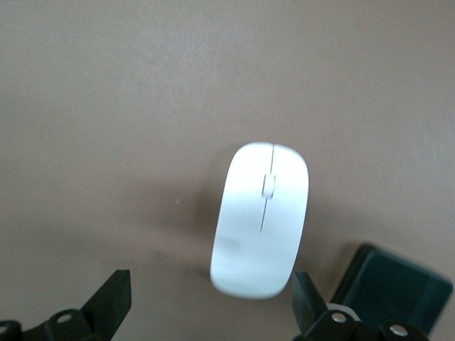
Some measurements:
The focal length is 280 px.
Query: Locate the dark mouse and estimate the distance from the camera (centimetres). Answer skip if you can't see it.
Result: skip
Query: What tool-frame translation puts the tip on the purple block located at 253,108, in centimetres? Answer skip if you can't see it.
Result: skip
